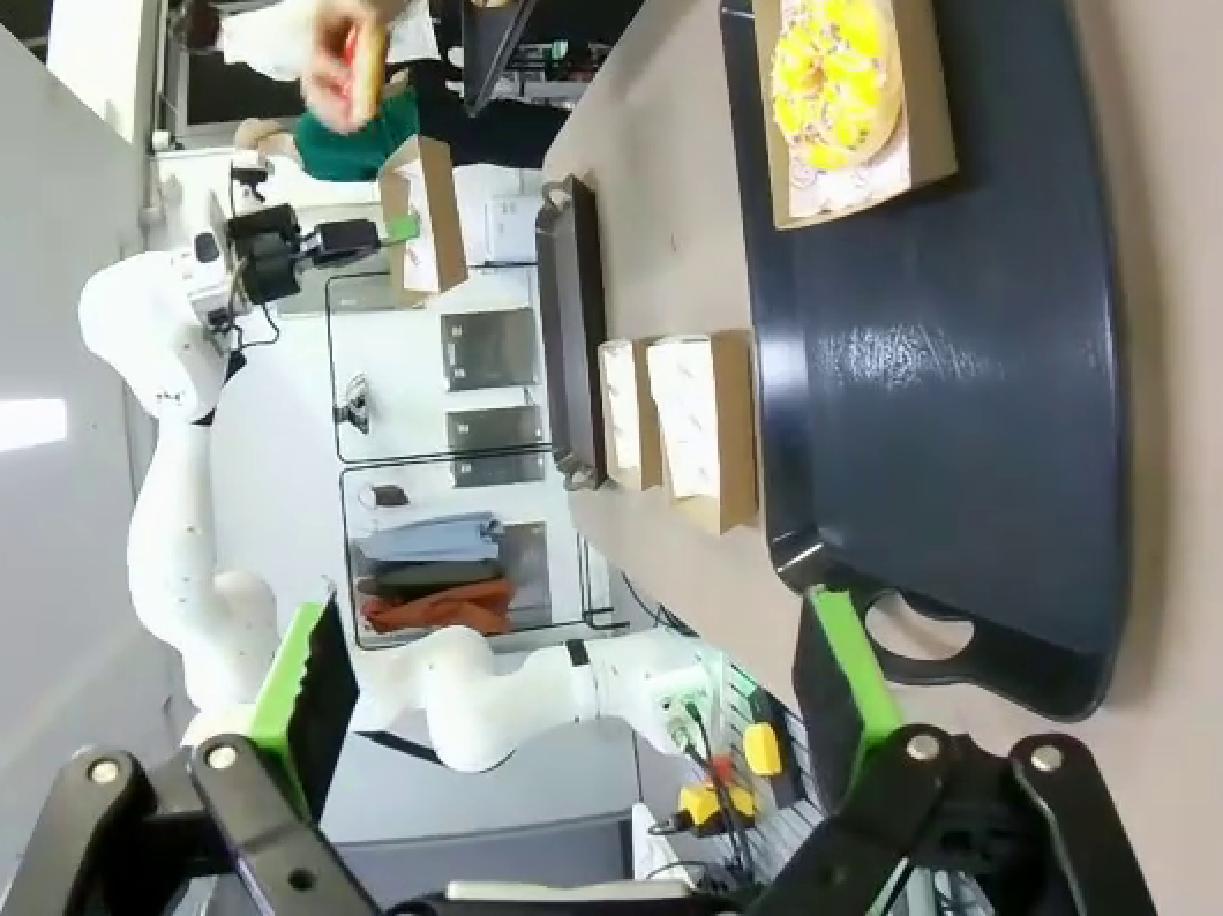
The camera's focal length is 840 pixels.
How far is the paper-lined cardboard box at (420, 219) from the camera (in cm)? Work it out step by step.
Physical size: about 14.2 cm
Opposite edges: (408, 140), (432, 293)
Apparent size = sqrt((432 - 408)^2 + (293 - 140)^2) = 155 px
Distance = focal length * physical size / apparent size = 840 * 14.2 / 155 = 77.0 cm
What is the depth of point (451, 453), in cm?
435.2
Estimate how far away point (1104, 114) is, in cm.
24.4
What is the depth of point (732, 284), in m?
0.60
